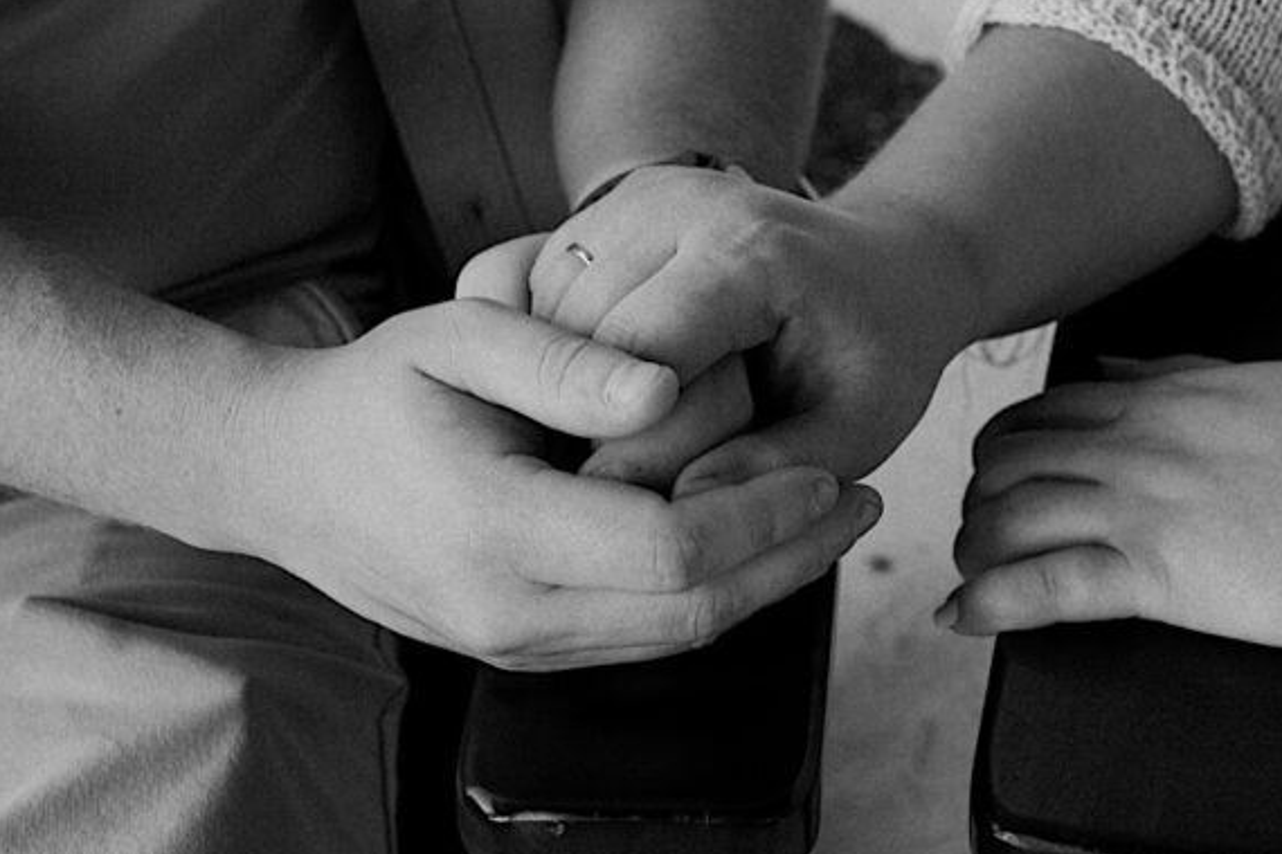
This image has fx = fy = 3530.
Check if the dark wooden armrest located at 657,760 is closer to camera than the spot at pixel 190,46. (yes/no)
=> yes
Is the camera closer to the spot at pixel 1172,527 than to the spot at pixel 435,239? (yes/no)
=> yes
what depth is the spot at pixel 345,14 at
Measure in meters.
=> approx. 1.33m
